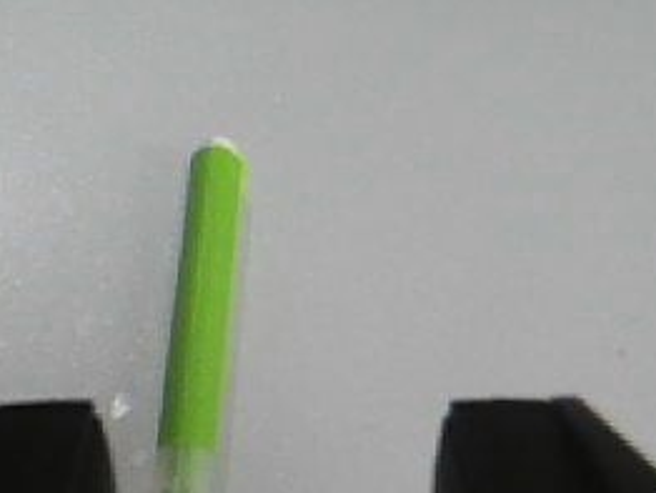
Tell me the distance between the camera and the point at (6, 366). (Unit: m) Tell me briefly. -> The point at (6, 366) is at a depth of 0.340 m.
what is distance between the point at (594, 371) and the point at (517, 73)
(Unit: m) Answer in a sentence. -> Measured in 3D, the distance from the point at (594, 371) to the point at (517, 73) is 0.106 m.
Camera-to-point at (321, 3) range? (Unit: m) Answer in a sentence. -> The estimated depth of the point at (321, 3) from the camera is 0.417 m.
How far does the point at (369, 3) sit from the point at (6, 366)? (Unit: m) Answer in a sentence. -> Between the point at (6, 366) and the point at (369, 3), the distance is 0.174 m.
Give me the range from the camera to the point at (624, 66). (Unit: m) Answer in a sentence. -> From where the picture was taken, the point at (624, 66) is about 0.416 m away.
